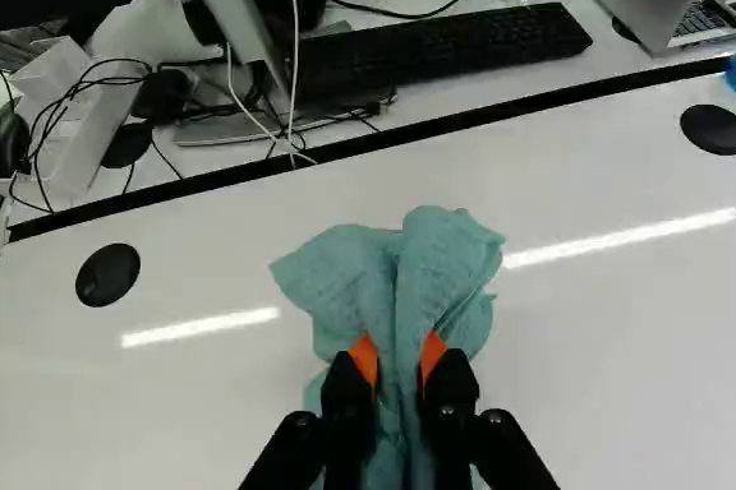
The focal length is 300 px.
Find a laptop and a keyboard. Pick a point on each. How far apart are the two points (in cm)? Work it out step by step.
Laptop: at (656, 3), depth ≈ 39.9 cm
Keyboard: at (354, 63), depth ≈ 43.7 cm
Offset across the image ≈ 42.4 cm
Depth offset = 43.7 - 39.9 = 3.8 cm
Straight-line distance = sqrt(offset across the image^2 + depth offset^2) = sqrt(42.4^2 + 3.8^2) = 42.6 cm
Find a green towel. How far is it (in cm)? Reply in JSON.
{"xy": [394, 296], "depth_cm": 14.3}
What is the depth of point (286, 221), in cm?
40.0
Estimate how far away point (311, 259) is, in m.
0.159
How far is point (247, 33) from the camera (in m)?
0.336
